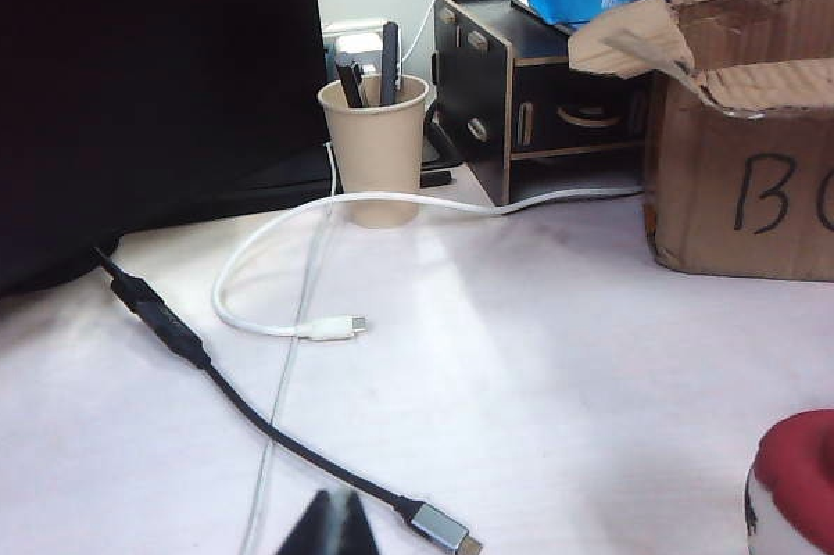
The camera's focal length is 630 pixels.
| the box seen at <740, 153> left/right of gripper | right |
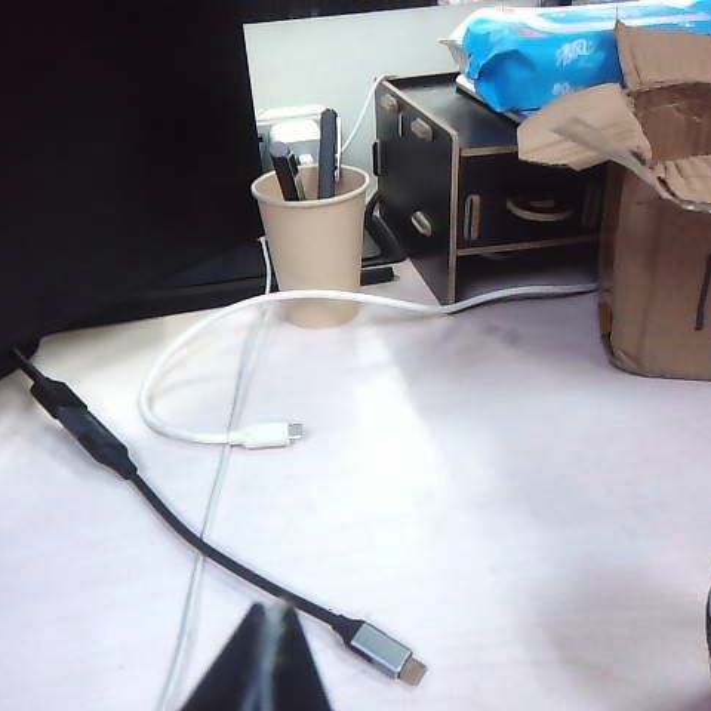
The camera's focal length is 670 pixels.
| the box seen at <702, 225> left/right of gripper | right |
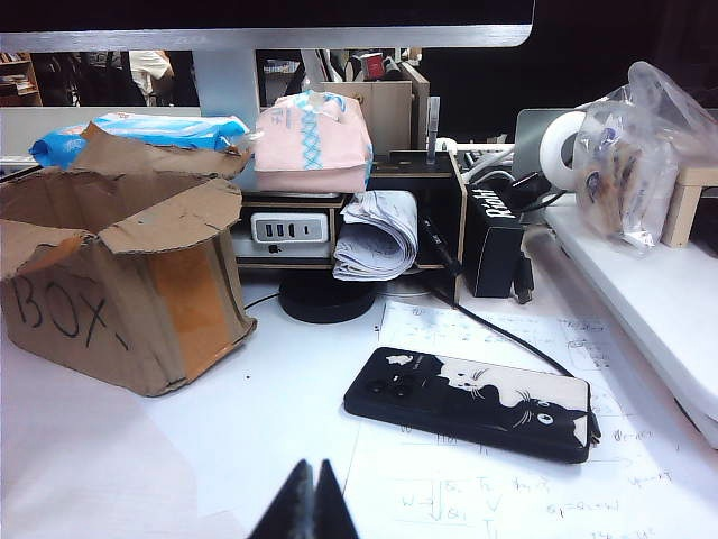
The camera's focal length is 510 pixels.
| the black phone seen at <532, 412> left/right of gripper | right |
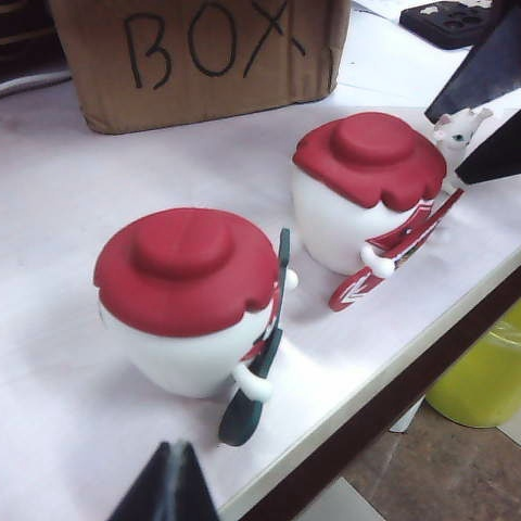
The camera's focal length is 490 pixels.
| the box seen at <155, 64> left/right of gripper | left |
